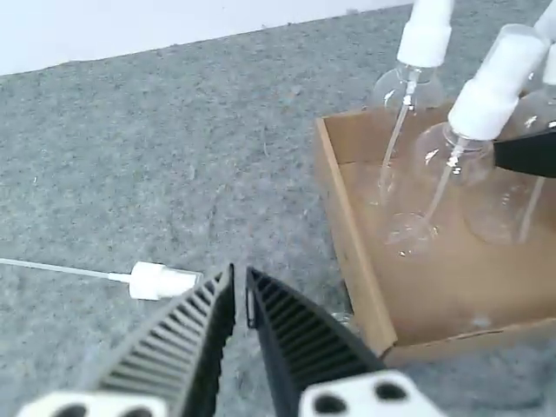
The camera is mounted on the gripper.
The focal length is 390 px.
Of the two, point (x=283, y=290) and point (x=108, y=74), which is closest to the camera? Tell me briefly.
Pretty sure it's point (x=283, y=290).

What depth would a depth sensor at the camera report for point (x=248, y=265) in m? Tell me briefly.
It's roughly 0.240 meters from the lens.

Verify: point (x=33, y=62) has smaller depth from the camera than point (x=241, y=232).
No

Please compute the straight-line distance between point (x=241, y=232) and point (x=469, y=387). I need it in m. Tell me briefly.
They're about 0.152 meters apart.

